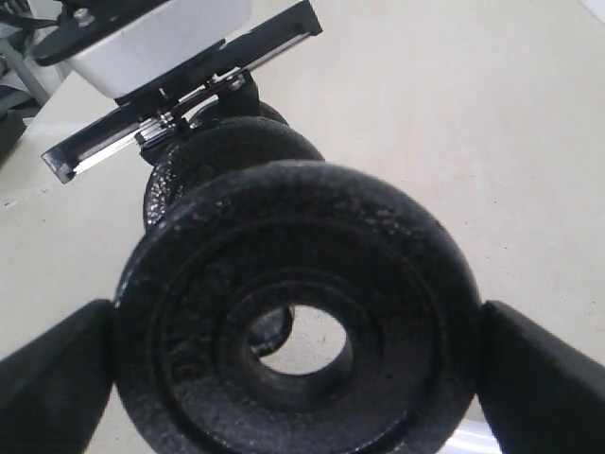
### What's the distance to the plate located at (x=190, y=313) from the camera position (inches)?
about 4.3 in

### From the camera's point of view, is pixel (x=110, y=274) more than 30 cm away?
yes

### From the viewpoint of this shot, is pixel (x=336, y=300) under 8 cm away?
no

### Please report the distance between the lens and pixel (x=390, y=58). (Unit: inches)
about 23.8 in

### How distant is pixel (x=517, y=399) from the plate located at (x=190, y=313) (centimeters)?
about 7.3 cm

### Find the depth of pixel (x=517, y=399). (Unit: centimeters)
about 9.7 cm

